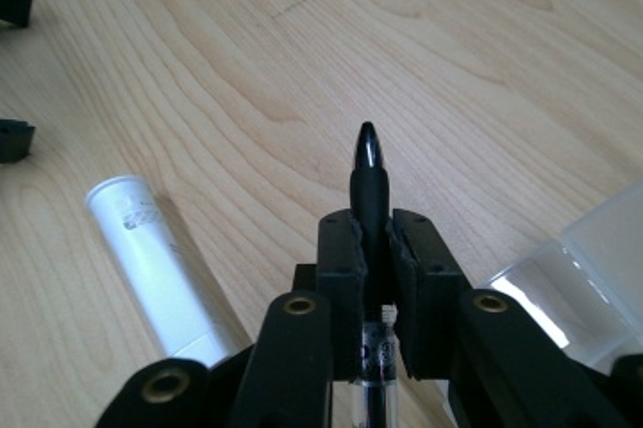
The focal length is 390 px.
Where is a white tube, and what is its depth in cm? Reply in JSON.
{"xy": [154, 259], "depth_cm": 15.0}
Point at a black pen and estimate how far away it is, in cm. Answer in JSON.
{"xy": [368, 179], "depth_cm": 10.4}
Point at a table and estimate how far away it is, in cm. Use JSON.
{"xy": [515, 98], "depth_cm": 20.0}
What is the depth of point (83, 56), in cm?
21.9
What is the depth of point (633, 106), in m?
0.197
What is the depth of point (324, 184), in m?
0.184
